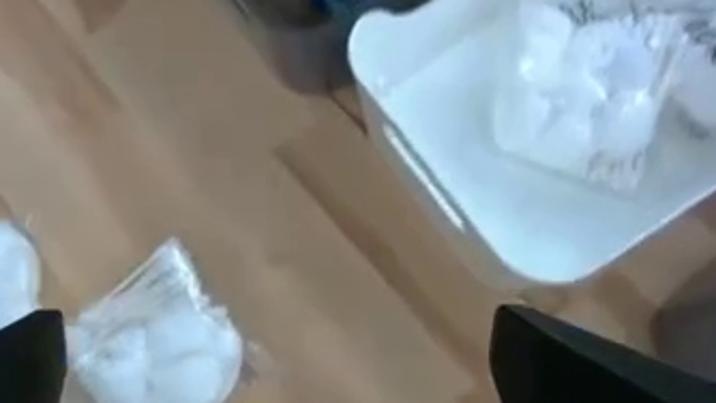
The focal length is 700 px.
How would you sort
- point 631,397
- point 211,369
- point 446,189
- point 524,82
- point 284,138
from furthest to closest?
point 284,138
point 524,82
point 211,369
point 446,189
point 631,397

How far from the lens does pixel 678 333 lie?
1.151 ft

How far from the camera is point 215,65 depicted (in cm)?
39.0

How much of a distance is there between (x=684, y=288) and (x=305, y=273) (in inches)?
7.00

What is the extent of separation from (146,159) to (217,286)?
0.271 ft

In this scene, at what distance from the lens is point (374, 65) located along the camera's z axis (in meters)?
0.32

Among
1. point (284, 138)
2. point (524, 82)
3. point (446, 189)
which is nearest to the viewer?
point (446, 189)

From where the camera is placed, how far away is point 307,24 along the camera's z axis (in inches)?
15.52

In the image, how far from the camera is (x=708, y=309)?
1.164ft

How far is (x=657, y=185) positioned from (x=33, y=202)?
319 mm

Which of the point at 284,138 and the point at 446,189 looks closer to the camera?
the point at 446,189

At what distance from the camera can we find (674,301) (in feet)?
1.17

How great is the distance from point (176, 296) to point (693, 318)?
0.795 feet

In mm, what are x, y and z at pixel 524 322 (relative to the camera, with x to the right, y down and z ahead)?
(23, 17, 104)

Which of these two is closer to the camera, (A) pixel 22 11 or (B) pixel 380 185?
(B) pixel 380 185

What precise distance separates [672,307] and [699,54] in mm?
116

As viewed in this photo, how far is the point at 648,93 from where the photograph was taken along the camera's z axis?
34.4 centimetres

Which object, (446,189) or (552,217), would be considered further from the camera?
(552,217)

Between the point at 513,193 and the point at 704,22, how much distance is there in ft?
0.36

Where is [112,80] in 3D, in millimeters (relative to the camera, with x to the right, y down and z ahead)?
(-141, -70, 387)

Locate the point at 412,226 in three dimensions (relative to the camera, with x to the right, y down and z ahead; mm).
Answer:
(26, 13, 365)

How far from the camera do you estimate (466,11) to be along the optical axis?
35.9 centimetres

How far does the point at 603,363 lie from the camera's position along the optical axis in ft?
0.29
